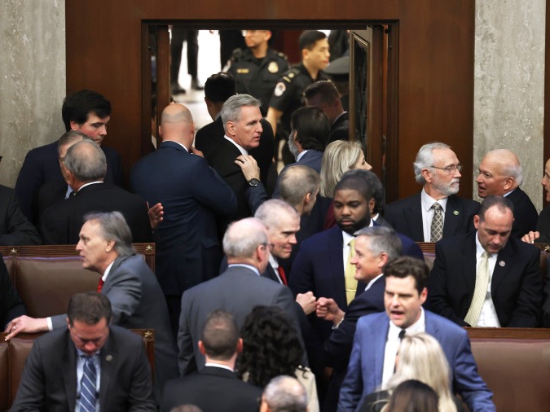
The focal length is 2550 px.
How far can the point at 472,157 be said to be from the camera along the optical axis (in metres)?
19.6

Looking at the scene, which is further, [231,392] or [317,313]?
[317,313]

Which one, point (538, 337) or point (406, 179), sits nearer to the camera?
point (538, 337)

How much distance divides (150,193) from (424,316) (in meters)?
4.69

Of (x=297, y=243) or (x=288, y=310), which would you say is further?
(x=297, y=243)

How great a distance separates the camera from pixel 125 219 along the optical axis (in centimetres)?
1557

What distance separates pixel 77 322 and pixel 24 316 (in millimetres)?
1573

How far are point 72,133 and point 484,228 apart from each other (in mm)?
3287

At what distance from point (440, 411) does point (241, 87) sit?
21.0 m

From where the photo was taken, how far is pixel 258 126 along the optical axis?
17515mm

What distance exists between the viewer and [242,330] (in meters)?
11.7

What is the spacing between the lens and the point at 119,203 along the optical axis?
1563 cm

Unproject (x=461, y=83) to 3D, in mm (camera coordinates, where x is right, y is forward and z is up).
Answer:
(1445, 19726, 950)

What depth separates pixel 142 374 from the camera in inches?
500

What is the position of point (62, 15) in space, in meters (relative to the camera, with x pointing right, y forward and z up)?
(-1.60, 19.10, 1.43)

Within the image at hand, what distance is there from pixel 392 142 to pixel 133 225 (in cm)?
441

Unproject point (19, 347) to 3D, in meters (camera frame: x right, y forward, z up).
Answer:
(-1.35, 13.45, -0.75)

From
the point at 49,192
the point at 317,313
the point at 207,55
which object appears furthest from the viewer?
the point at 207,55

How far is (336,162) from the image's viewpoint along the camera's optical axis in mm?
16596

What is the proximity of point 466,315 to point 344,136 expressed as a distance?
20.9 feet

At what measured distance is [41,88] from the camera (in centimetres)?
1905

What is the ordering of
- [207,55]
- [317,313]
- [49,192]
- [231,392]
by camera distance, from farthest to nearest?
[207,55] → [49,192] → [317,313] → [231,392]

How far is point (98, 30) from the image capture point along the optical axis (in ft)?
63.6
